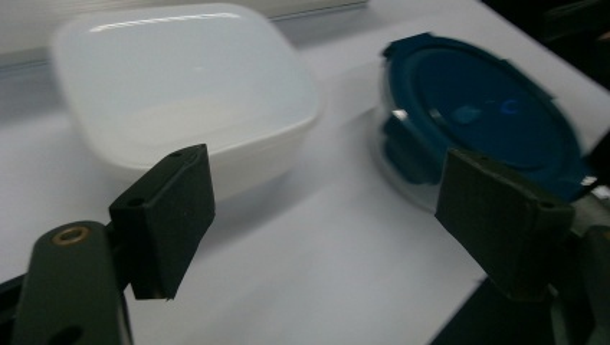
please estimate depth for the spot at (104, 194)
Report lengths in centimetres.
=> Close to 18.1 centimetres.
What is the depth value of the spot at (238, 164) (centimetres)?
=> The depth is 16.6 centimetres.
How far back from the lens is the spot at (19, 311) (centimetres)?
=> It's 5.1 centimetres away.
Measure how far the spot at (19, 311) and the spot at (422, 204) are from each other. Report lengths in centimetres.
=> That's roughly 23.1 centimetres.
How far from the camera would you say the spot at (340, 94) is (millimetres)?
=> About 284 millimetres from the camera.
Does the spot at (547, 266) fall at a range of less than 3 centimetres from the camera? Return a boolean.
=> false
